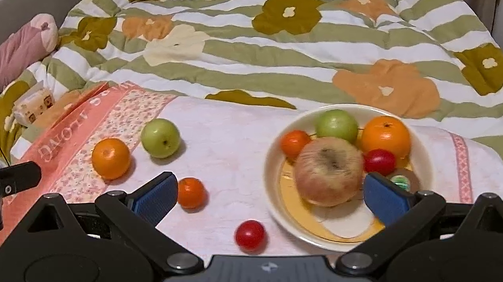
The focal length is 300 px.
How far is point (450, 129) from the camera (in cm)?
59.0
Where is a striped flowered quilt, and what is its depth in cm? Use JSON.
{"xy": [410, 51], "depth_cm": 78.5}
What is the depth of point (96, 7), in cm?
121.9
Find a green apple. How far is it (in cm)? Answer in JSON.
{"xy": [159, 135], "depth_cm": 37.5}
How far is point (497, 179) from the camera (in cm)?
28.2
